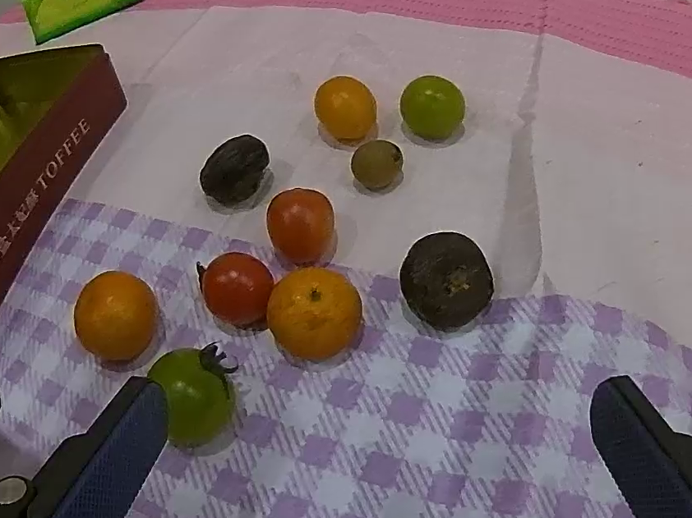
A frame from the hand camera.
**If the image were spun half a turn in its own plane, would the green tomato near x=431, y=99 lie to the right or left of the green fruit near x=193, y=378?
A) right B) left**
B) left

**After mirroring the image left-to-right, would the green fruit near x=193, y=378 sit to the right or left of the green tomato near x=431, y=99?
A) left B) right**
B) right

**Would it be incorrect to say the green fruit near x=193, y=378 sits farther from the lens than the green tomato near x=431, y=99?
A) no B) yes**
B) yes

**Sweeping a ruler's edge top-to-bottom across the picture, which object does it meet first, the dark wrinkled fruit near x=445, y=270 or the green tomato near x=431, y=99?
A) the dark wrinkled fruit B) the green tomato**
B) the green tomato

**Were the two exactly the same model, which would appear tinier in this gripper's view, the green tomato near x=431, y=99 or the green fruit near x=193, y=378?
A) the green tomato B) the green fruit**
A) the green tomato

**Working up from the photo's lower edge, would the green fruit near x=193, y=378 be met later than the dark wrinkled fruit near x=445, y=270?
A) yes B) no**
B) no

